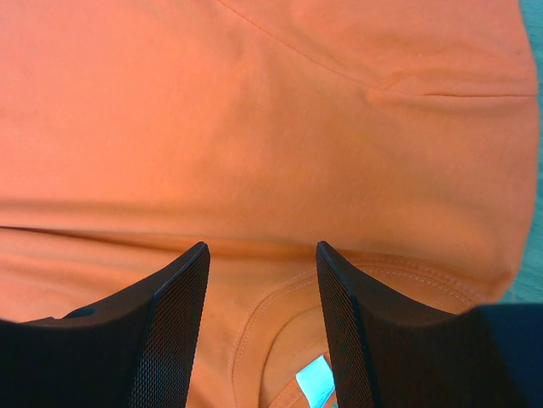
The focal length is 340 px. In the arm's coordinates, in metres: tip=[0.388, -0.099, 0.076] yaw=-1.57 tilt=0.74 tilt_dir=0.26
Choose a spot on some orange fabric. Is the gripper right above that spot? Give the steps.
Orange fabric: at (259, 129)
Spot straight below the gripper: (287, 222)
Error right in the image ≈ -0.016 m
Error up in the image ≈ 0.056 m
Image right, in the arm's axes = (cos(yaw), sin(yaw)) = (cos(-1.57), sin(-1.57)) = (0.001, -1.000)
Image up, in the arm's axes = (-sin(yaw), cos(yaw)) = (1.000, 0.001)
Move = error right · image right + error up · image up = -0.016 · (0.001, -1.000) + 0.056 · (1.000, 0.001) = (0.056, 0.016) m
New position = tip + move = (0.388, -0.099) + (0.056, 0.016) = (0.444, -0.083) m
Distance to move = √(0.056² + 0.016²) = 0.058 m
Lined up (within 0.02 m)? 0.058 ≥ 0.02, so no
